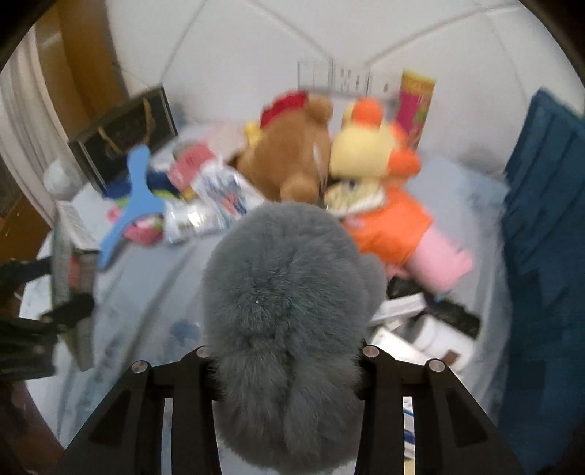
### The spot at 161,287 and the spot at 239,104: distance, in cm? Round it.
52 centimetres

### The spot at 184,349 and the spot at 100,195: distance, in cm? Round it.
50 centimetres

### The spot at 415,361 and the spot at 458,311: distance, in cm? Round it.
9 centimetres

